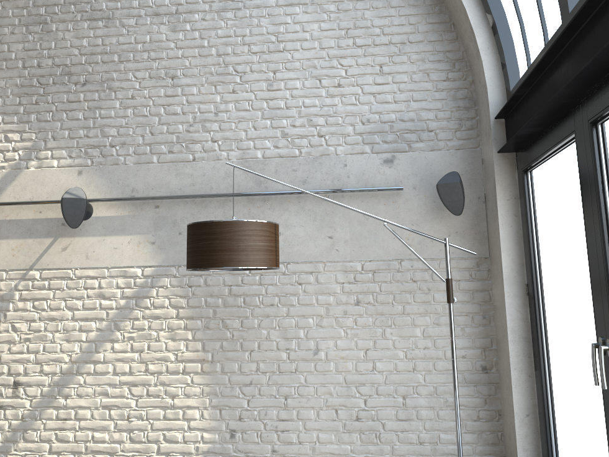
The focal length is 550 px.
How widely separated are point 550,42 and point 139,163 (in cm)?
298

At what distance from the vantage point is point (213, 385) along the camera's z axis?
402cm

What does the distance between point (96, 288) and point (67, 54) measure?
6.25 ft

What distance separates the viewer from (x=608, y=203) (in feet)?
7.65

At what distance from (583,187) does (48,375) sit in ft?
12.5

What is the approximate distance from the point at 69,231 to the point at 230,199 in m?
1.27

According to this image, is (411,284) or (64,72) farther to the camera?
(64,72)

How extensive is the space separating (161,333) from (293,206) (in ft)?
4.40

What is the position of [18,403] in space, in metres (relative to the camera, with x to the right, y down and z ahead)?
(-2.10, 1.28, 4.16)

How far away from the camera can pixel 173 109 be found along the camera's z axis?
425cm

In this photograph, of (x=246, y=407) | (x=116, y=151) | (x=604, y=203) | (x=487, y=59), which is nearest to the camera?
(x=604, y=203)

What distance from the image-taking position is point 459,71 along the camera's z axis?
13.2ft

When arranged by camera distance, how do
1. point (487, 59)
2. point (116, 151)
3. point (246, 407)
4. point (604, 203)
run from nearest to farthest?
point (604, 203)
point (487, 59)
point (246, 407)
point (116, 151)

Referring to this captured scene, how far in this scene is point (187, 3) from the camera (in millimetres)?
4330

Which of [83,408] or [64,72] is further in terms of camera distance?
[64,72]

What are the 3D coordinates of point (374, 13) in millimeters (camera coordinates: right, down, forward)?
(544, -1666, 4149)

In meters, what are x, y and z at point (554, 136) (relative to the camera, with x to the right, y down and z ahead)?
(1.30, -0.48, 2.82)

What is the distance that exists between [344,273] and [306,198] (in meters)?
0.61

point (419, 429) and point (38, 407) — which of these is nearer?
point (419, 429)

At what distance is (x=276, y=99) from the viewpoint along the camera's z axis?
417cm

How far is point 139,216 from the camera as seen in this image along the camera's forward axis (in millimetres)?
4195

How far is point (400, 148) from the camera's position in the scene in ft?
13.2

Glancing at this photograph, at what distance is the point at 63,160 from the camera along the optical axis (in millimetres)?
4312
